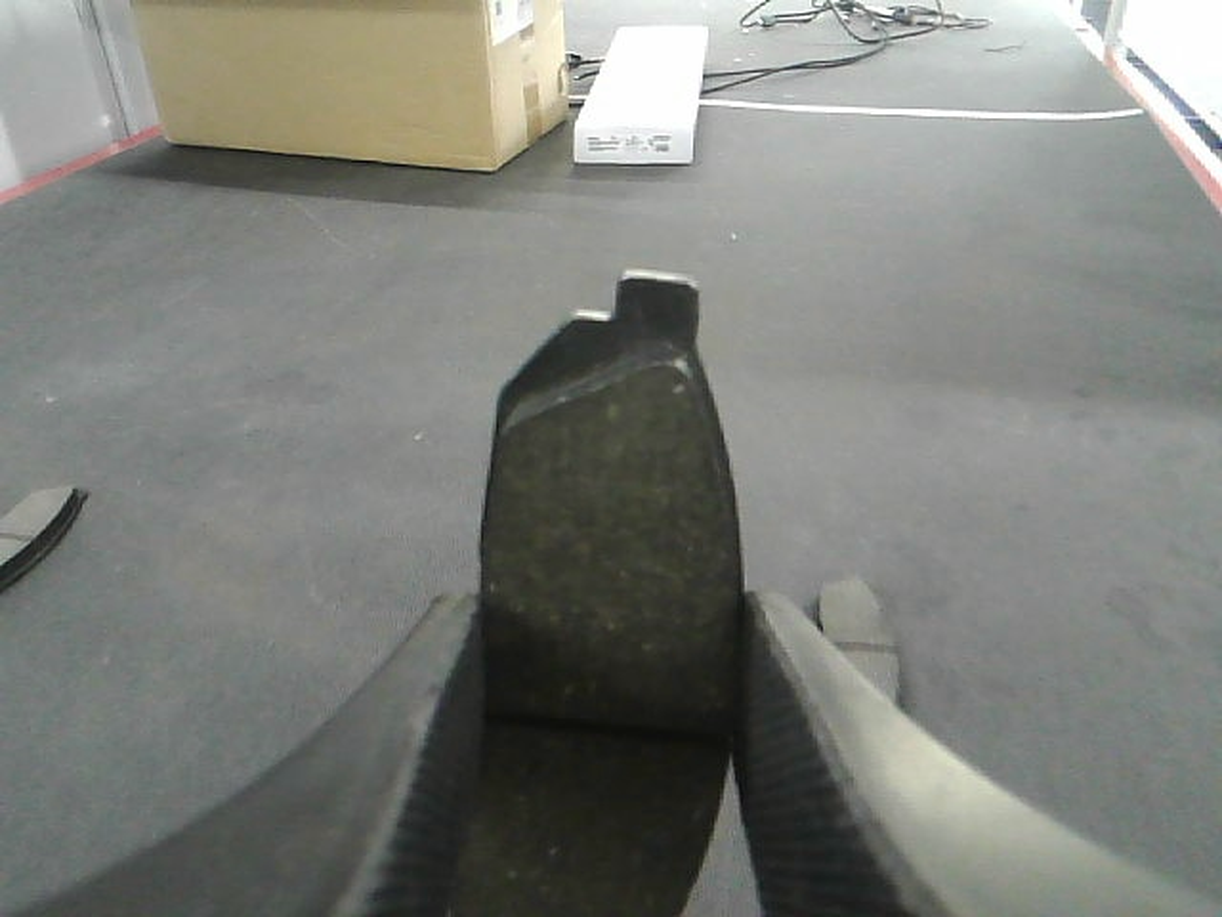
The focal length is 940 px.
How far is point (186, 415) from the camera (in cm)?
66.1
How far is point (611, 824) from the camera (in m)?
0.122
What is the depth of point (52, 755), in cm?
42.1
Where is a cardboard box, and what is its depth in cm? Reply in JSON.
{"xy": [451, 85], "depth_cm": 105.3}
